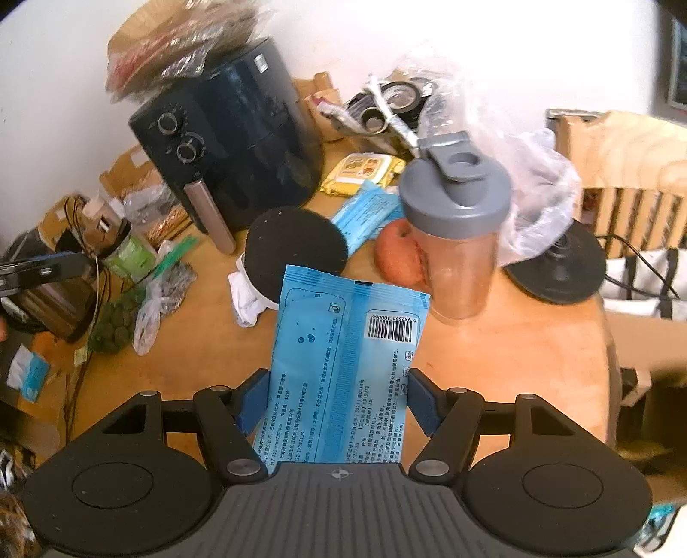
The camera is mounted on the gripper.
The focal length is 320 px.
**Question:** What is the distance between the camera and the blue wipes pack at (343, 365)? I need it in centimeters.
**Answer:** 14.0 centimeters

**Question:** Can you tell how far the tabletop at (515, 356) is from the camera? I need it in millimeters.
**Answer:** 290 millimeters

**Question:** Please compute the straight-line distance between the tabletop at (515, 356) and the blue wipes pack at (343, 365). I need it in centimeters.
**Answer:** 23.5 centimeters

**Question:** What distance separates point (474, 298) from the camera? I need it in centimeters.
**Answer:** 29.0 centimeters

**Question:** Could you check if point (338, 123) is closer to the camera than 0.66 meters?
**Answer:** Yes

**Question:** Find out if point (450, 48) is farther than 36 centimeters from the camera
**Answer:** Yes

